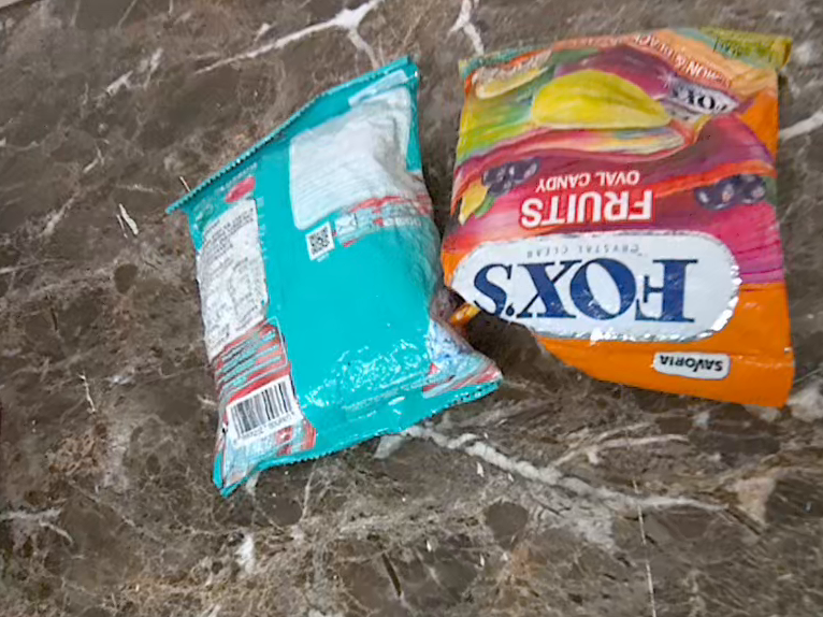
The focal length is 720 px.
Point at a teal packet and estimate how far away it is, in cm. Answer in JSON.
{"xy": [326, 273], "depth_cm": 28.8}
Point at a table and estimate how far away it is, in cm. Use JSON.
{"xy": [492, 599], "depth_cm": 26.3}
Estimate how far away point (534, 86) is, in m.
0.28
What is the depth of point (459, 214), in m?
0.28
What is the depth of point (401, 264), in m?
0.28
